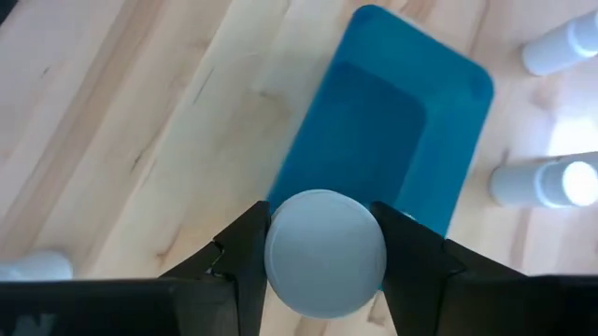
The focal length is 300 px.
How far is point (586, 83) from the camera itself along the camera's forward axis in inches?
13.38

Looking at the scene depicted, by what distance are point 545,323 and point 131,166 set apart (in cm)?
25.5

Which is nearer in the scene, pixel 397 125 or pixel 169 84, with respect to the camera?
pixel 169 84

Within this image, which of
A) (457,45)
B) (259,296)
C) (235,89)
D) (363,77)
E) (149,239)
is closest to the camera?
(259,296)

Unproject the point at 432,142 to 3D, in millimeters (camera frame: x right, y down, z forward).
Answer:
(125, -22, 279)

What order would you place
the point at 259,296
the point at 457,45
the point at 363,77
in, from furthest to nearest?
the point at 457,45, the point at 363,77, the point at 259,296

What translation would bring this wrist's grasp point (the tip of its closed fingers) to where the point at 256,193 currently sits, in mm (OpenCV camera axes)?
(-44, 4, 145)

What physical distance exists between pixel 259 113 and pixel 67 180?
15.4 cm

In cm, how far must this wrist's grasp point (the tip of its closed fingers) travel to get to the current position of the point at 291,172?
15.3

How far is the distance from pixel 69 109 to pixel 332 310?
254 mm

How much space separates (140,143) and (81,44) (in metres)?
0.091

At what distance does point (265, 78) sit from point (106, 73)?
12.7cm

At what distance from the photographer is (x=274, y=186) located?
0.257m

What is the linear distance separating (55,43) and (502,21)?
0.424 meters

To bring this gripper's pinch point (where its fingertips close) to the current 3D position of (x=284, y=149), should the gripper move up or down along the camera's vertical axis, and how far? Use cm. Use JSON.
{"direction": "up", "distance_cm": 3.3}

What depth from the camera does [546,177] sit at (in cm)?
24.8

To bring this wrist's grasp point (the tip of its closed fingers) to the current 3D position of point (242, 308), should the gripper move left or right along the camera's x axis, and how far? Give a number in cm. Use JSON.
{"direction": "left", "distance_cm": 2.2}

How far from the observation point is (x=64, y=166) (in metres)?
0.226

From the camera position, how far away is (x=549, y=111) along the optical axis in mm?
326

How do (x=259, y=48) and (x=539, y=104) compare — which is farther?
(x=539, y=104)

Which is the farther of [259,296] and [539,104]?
[539,104]

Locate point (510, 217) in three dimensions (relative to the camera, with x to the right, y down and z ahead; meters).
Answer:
(0.214, 0.051, 0.301)

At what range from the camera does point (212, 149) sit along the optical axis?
9.84 inches

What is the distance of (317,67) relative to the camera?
0.905ft

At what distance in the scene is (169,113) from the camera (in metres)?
0.246

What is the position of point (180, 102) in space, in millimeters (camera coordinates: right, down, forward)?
(-95, -53, 249)

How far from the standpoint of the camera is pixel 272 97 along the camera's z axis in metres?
0.265
